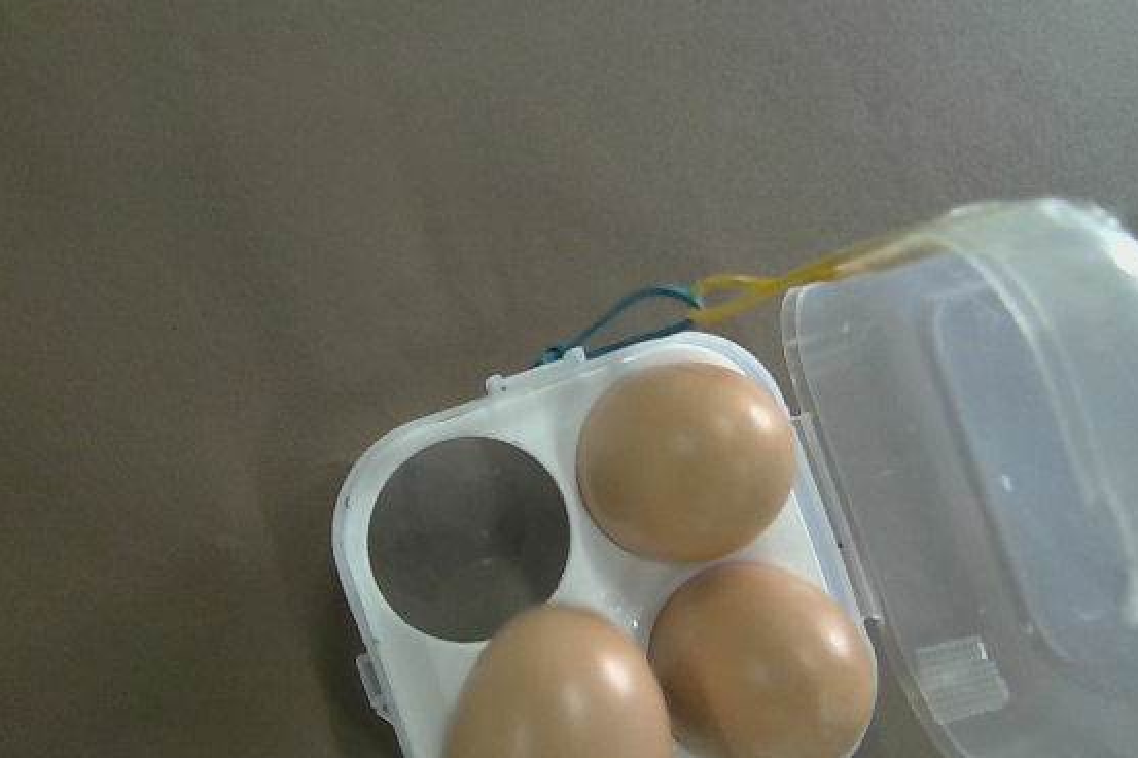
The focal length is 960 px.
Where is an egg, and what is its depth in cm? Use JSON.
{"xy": [560, 744], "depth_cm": 15.2}
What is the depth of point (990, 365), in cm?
19.0
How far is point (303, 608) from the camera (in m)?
0.218
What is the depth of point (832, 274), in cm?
16.4
